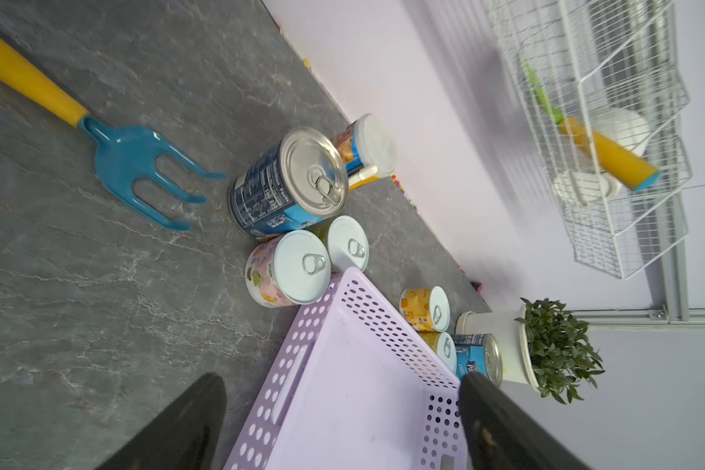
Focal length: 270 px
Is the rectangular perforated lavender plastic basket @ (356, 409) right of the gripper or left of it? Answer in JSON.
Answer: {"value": "right"}
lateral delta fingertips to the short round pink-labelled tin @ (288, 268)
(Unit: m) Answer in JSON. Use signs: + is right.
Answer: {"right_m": -0.051}
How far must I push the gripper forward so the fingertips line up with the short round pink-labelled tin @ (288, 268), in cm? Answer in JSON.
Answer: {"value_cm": 16.7}
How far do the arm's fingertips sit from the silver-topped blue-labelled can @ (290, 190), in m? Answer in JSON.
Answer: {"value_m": 0.172}
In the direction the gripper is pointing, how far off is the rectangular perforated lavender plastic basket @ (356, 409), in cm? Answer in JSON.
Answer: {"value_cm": 16.6}
